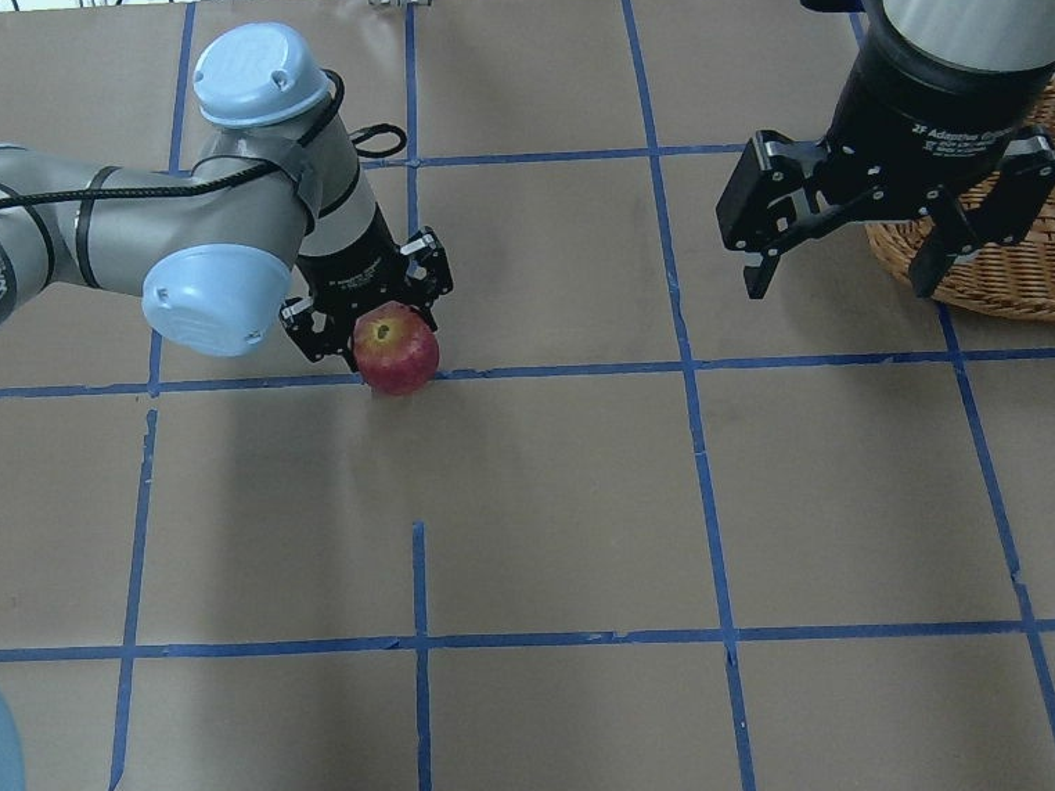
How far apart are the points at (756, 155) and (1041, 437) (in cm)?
54.3
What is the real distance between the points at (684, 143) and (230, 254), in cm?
61.0
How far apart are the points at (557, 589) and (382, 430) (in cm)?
20.5
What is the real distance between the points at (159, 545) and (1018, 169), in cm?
66.6
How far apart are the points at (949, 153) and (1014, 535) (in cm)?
52.0
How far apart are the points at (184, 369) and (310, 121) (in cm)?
37.9
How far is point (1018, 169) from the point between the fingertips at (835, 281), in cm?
10.6
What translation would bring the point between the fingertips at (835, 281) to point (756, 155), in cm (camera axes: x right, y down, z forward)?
-7.2, -5.3, -7.4
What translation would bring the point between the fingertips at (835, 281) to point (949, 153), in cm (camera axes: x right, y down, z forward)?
-1.1, -4.0, -13.2
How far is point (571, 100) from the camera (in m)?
1.000
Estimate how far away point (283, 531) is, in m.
0.832
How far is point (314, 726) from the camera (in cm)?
76.5
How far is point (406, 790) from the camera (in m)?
0.741
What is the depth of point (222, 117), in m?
0.566
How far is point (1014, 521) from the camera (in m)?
0.801
